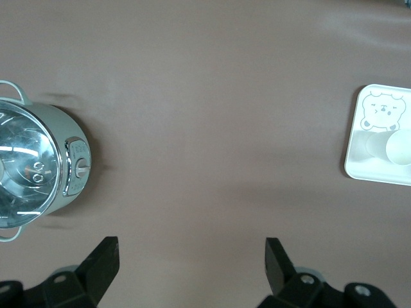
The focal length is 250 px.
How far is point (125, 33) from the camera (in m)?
0.55
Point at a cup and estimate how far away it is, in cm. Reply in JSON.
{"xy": [400, 149], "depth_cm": 55.2}
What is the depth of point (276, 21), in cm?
55.2
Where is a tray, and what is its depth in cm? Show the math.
Location: (359, 168)
Endpoints: (376, 181), (388, 86)
Span in the image = sqrt((388 - 376)**2 + (181 - 86)**2) = 96 px
Real span ~ 22.1 cm
Depth = focal length * real span / span in the image = 250 * 22.1 / 96 = 57.6 cm
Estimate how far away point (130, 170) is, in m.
0.59
